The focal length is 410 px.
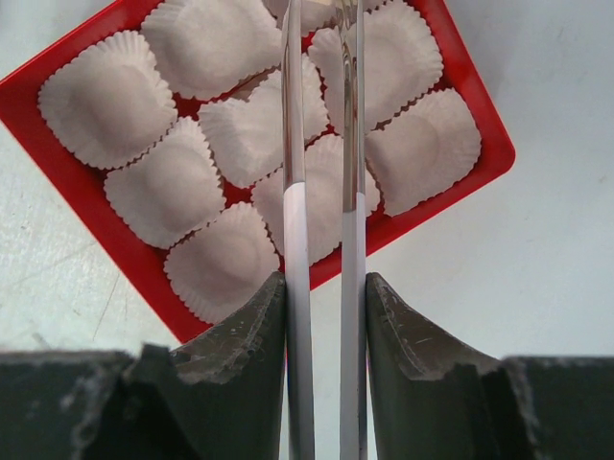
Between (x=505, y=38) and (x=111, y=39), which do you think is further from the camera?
(x=505, y=38)

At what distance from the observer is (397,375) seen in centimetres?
6.2

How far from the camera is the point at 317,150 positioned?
11.43 inches

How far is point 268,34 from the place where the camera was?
0.270 m

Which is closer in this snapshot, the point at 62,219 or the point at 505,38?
the point at 505,38

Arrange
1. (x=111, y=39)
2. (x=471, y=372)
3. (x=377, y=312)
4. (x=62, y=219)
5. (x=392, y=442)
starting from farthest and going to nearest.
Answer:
(x=62, y=219), (x=111, y=39), (x=377, y=312), (x=392, y=442), (x=471, y=372)

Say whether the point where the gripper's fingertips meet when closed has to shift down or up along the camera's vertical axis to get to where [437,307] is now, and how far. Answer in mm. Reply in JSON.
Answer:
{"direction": "down", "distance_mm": 47}

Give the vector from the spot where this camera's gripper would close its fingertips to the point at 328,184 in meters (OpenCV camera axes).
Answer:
(0.009, -0.051, 0.150)

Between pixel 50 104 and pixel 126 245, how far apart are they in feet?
0.347

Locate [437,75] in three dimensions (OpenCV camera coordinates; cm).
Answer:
(9.0, -10.6, 27.7)

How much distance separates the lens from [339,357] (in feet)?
1.142

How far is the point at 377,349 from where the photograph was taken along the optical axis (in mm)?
93

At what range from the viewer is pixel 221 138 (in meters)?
0.283

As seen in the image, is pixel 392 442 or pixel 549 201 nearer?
pixel 392 442

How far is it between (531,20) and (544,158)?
101 millimetres

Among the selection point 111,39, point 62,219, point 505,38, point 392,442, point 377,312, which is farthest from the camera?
point 62,219

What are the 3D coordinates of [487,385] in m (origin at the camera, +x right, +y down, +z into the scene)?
(0.016, 0.014, 0.036)

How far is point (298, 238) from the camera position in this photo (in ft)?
0.459

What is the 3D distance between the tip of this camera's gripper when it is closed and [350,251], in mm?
19

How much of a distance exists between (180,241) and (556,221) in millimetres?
295

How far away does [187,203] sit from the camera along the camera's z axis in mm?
305

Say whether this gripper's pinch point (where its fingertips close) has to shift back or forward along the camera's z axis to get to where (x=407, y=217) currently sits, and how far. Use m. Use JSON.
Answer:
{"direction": "forward", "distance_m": 0.138}

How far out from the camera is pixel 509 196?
1.046ft

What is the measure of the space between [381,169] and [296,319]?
18.8 centimetres

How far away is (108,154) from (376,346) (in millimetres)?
262

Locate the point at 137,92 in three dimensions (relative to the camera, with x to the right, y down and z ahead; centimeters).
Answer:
(-11.7, -9.5, 29.1)

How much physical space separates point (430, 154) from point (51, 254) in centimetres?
29.6
